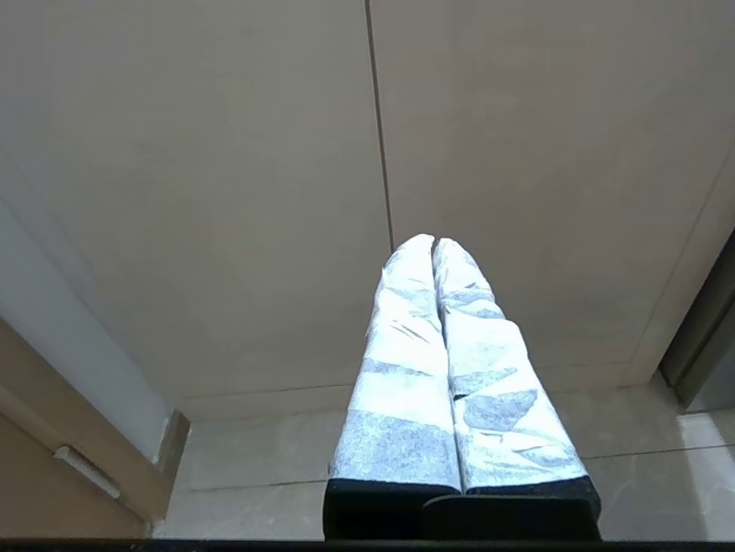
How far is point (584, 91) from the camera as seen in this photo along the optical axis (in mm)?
551

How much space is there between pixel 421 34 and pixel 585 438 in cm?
78.6

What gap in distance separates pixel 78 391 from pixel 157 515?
0.995 feet

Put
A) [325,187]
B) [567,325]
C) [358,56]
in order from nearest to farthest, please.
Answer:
[358,56], [325,187], [567,325]

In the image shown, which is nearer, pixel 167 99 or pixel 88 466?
pixel 167 99

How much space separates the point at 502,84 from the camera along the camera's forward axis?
1.780 feet

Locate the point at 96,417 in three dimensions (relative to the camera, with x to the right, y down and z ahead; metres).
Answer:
(-0.387, 0.201, 0.714)

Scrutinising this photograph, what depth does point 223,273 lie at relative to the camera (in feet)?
2.355

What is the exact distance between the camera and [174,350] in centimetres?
83.3

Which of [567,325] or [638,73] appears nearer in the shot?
[638,73]

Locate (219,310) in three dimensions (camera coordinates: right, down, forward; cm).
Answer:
(-22.9, 5.4, 77.4)

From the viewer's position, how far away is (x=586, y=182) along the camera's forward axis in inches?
25.06

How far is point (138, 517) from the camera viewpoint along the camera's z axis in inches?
31.71

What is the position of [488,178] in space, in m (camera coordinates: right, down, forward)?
(0.154, -0.124, 0.630)

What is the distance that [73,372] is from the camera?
679 millimetres

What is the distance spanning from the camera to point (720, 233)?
707 mm

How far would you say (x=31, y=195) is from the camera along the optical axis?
602 mm

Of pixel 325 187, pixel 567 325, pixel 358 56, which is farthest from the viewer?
pixel 567 325

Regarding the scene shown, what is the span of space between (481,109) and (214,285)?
442 mm

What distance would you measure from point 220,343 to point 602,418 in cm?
73.4

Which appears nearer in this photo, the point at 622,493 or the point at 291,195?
the point at 291,195

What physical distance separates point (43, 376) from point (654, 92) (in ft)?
2.630

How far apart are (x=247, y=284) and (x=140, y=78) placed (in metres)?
0.314
